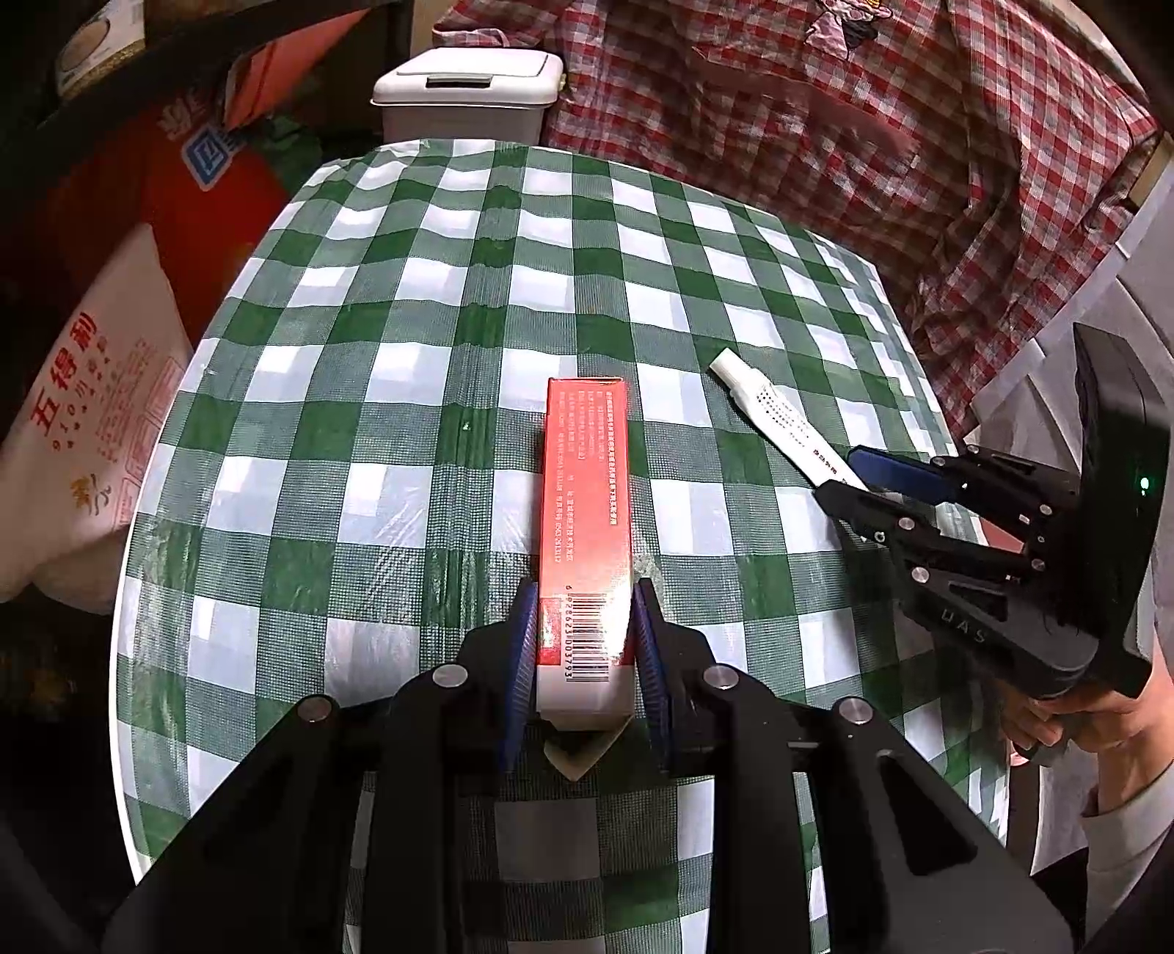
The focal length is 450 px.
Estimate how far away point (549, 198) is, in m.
0.25
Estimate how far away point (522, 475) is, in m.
0.16
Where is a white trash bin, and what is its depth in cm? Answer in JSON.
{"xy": [430, 104], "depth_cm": 30.8}
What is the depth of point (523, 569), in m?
0.15
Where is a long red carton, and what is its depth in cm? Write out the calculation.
Pixel: (585, 564)
Edge pixels: (540, 554), (630, 554)
Size in the image = 630 - 540 = 90 px
Physical size ≈ 2.5 cm
Depth = focal length · physical size / size in the image = 450 · 2.5 / 90 = 12.5 cm
